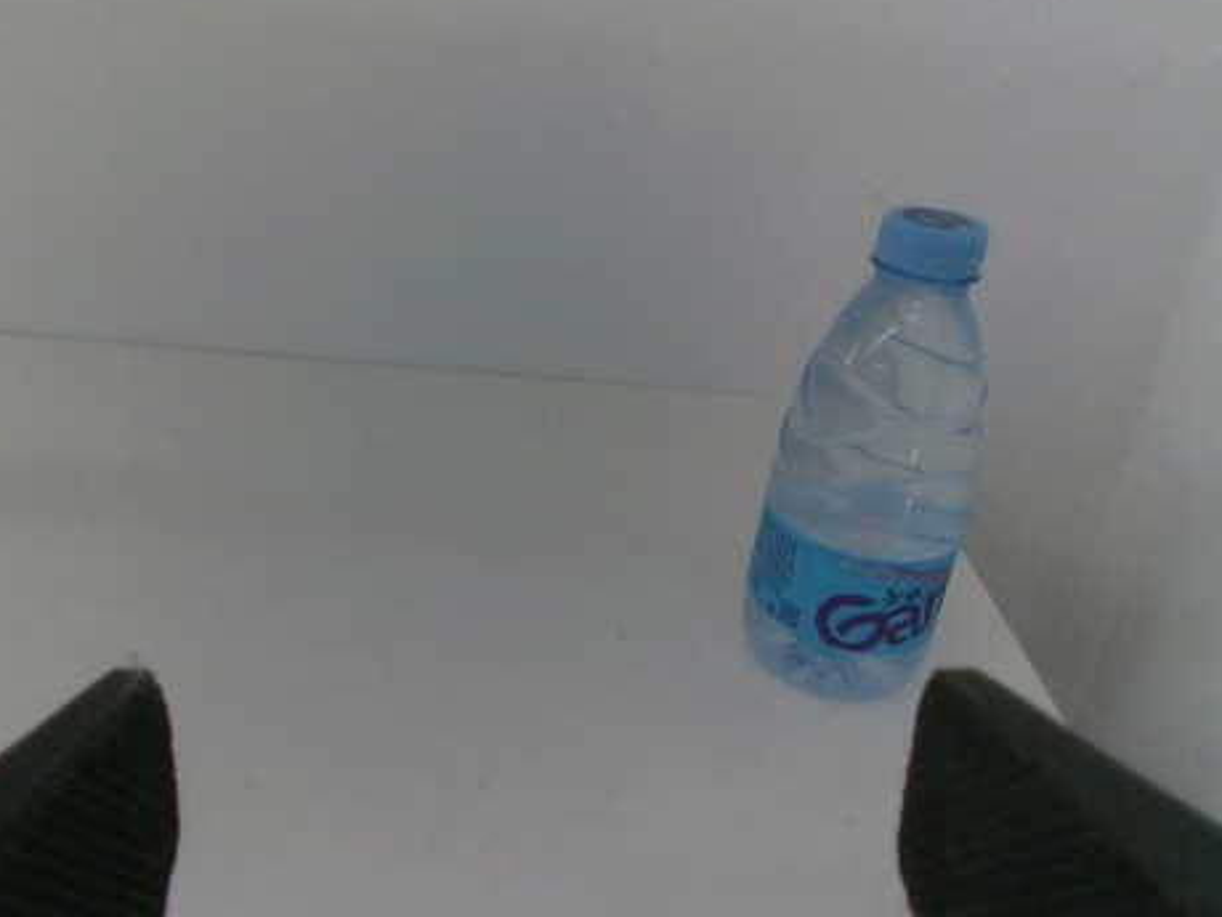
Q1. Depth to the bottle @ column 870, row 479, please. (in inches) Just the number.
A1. 14.7

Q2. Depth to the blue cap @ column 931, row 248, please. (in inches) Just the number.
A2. 13.4

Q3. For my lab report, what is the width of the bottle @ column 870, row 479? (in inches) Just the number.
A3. 2.4

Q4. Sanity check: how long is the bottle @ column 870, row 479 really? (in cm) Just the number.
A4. 16.2

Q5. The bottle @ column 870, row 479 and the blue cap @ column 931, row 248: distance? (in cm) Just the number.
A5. 7.4

